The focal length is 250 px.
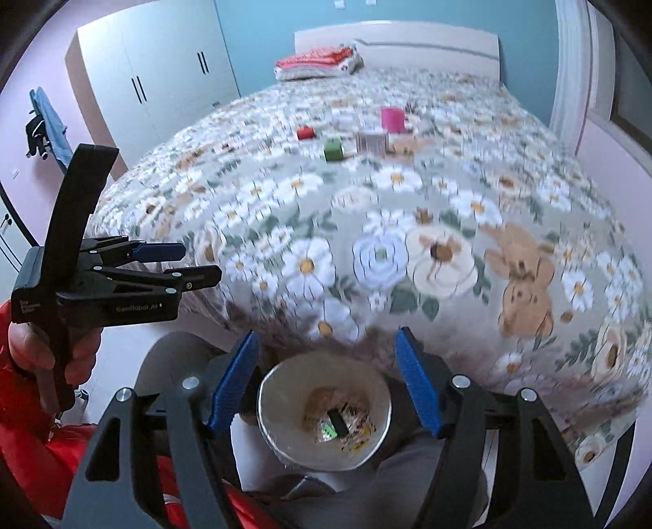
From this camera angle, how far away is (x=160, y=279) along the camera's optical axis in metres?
0.14

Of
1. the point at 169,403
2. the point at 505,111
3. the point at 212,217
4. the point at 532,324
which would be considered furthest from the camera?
the point at 505,111

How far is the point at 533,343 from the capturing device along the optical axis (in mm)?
188

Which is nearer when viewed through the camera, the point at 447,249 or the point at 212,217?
the point at 447,249

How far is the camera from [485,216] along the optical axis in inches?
10.95

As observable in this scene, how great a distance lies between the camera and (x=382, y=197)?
0.32 meters

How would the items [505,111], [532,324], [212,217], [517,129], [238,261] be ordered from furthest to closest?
[505,111] > [517,129] > [212,217] > [238,261] > [532,324]

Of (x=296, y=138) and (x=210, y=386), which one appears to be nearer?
(x=210, y=386)

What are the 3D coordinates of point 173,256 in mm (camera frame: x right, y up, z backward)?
(-159, 14, -218)

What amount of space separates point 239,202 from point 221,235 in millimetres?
71

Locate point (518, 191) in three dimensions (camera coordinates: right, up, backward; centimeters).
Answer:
(31.7, 13.3, -31.5)

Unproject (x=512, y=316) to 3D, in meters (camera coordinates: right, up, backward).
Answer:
(0.188, -0.047, -0.202)

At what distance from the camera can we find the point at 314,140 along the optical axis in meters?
0.52

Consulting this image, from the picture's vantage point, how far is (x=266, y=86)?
2.08 m

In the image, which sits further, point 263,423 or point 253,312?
point 263,423

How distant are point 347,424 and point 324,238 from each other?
0.55m

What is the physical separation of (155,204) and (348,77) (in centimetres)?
155.5

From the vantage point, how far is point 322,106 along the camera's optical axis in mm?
747

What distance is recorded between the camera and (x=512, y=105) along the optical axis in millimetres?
736

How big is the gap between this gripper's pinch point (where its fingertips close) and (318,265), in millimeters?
163

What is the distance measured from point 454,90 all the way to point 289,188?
1.18 metres

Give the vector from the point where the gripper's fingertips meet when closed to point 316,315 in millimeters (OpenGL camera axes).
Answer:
(-16, -17, -160)

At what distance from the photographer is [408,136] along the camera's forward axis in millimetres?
484

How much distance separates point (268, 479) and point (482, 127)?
1177 mm

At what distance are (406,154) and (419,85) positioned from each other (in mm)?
1000

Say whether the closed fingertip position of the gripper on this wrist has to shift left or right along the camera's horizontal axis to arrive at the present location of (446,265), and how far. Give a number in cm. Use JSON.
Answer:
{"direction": "right", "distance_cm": 12.1}

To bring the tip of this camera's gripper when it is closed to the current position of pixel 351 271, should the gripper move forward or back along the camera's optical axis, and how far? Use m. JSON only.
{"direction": "forward", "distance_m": 0.141}
